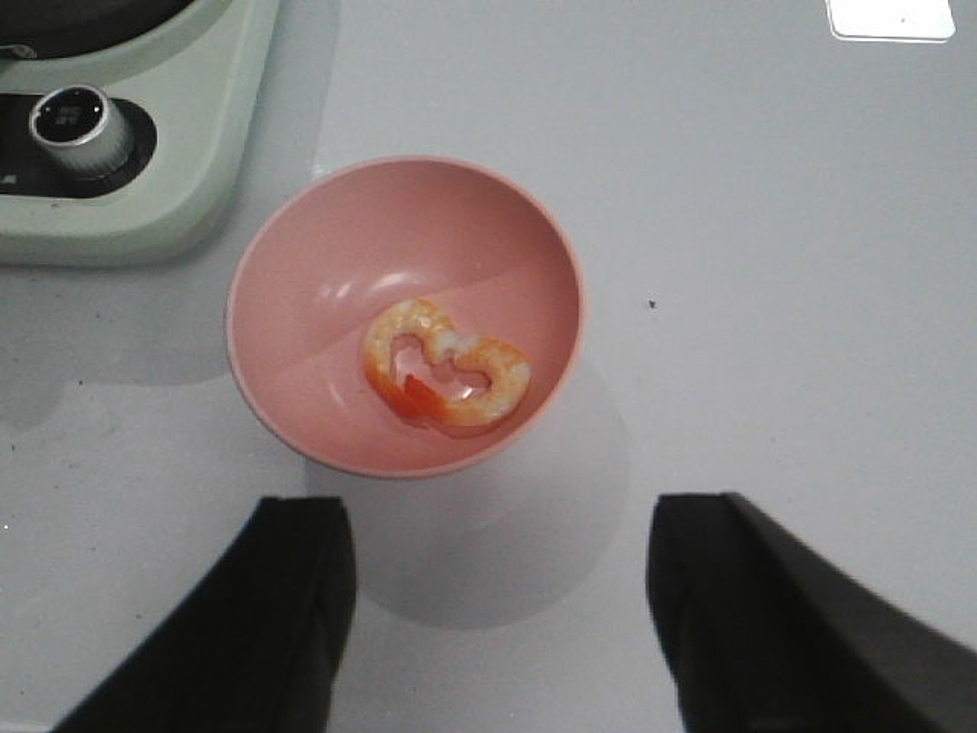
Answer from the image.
required jaw opening for the shrimp at 483,355: 1.5 in.
distance the pink bowl at 391,229 to the shrimp at 483,355: 2.7 in.
